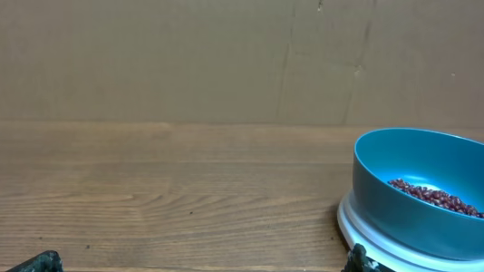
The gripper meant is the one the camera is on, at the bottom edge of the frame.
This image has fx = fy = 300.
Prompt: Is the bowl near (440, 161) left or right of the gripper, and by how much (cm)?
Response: 28 centimeters to the right

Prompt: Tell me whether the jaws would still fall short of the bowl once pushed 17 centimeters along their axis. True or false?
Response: true

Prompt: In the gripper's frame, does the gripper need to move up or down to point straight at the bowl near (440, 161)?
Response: down

